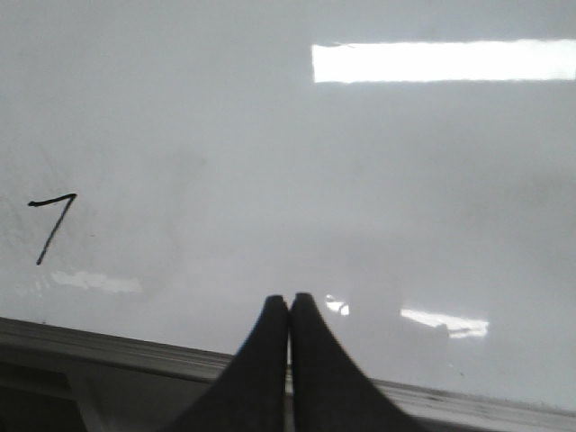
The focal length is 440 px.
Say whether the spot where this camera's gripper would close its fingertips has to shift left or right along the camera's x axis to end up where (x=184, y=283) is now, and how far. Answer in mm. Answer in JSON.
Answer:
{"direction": "left", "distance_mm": 77}

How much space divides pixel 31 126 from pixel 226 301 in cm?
21.9

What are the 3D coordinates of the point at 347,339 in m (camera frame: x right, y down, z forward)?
(0.036, 0.086, 0.285)

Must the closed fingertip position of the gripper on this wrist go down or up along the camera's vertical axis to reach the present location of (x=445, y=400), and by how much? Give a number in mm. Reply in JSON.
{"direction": "down", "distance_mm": 86}

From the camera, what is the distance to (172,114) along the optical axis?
33.6 cm

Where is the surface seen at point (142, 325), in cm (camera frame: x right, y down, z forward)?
(-10.6, 8.5, 31.6)

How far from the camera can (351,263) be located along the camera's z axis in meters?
0.292

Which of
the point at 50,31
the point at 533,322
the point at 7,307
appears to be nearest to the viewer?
the point at 533,322

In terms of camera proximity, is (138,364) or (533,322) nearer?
(533,322)

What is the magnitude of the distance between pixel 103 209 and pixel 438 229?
245 mm

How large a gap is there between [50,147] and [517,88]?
34.7cm

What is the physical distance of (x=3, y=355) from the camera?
13.48 inches

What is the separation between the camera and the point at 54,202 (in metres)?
0.349

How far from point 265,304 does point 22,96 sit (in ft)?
1.185

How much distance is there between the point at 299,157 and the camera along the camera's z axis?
309 mm

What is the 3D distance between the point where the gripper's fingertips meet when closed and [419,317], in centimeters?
18.4

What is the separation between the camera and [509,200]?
10.92 inches

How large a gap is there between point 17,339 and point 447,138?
34.0 cm

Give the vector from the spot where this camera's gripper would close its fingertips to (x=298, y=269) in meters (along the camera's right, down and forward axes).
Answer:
(0.004, 0.011, 0.181)

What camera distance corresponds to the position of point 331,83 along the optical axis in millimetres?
312

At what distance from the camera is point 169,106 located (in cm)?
33.8

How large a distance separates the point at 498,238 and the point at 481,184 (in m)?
0.036

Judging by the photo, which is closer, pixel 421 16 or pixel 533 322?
pixel 533 322

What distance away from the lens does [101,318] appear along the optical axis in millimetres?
324

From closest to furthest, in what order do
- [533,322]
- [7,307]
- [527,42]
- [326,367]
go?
[326,367] → [533,322] → [527,42] → [7,307]

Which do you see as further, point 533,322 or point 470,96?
point 470,96

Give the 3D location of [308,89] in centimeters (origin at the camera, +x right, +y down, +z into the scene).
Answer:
(1.2, -8.4, 31.5)
